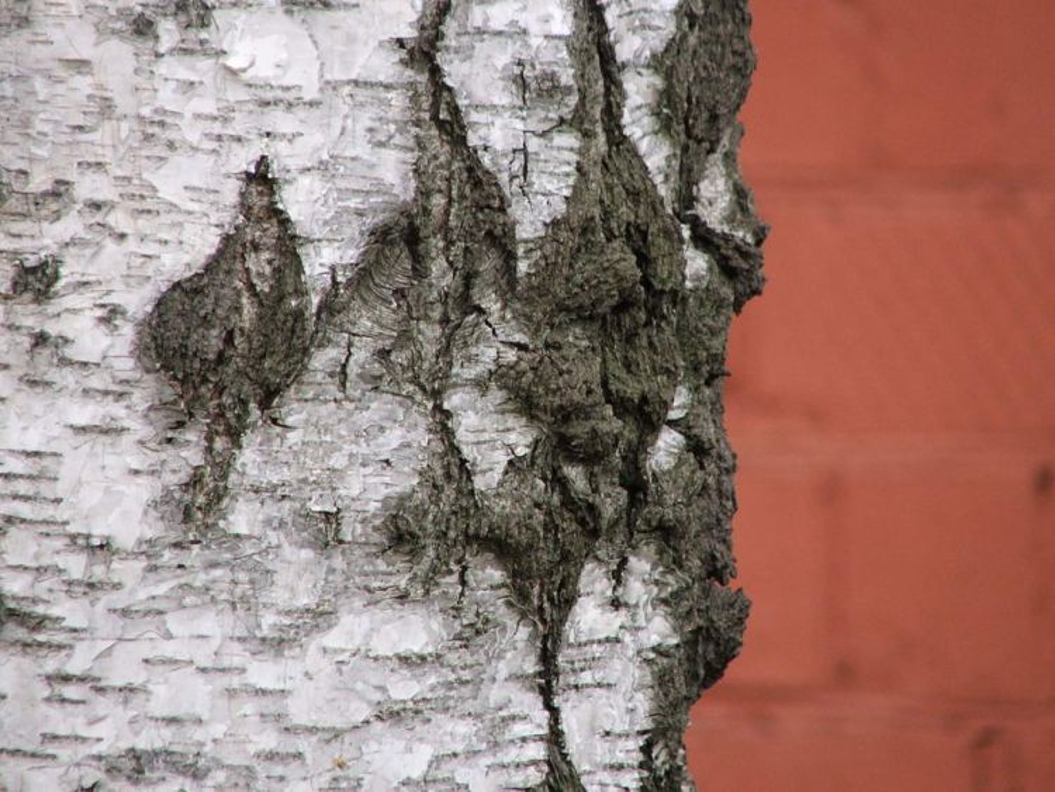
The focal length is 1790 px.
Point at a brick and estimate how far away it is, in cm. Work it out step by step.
Pixel: (781, 581)
Endpoints: (781, 466), (787, 685)
Apparent span = √((787 - 781)² + (685 - 466)²) = 219 px
Physical span ≈ 6.8 cm
Depth = focal length × physical span / apparent span = 1790 × 6.8 / 219 = 55.6 cm
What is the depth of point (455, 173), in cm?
26.8
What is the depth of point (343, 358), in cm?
26.8
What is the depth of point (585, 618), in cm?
28.2
